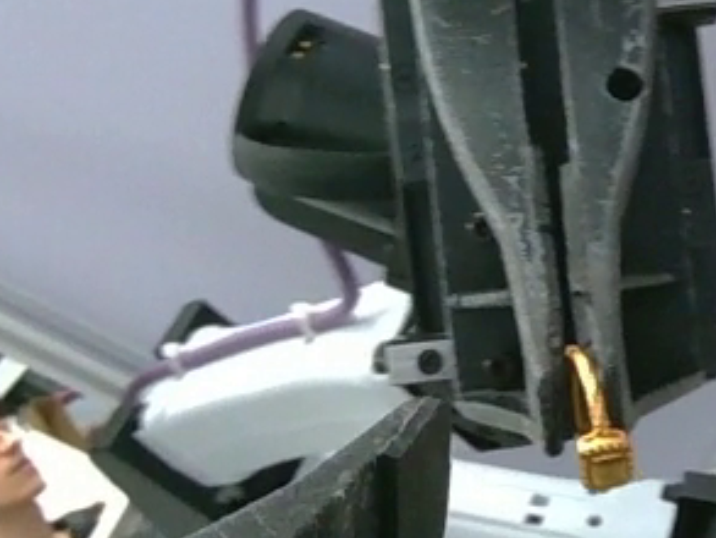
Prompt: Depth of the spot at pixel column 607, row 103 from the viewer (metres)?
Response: roughly 0.203m

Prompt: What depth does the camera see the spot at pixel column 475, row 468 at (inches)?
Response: roughly 21.4in

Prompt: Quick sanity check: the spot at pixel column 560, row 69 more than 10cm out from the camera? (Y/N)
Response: Y

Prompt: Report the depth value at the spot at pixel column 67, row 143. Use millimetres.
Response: roughly 775mm

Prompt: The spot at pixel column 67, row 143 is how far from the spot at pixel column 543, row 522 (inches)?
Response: roughly 17.2in

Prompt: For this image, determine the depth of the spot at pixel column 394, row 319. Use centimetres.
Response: roughly 41.8cm

